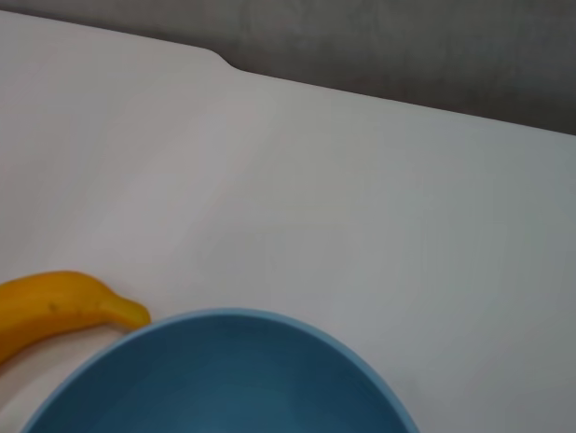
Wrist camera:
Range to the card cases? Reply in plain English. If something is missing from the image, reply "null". null
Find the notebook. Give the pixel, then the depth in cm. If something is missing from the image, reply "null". null
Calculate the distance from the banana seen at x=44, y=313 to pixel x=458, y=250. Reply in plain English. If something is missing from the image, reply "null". approx 26.7cm
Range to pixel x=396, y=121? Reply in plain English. About 49.7cm from the camera.
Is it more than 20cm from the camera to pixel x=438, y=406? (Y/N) Y.
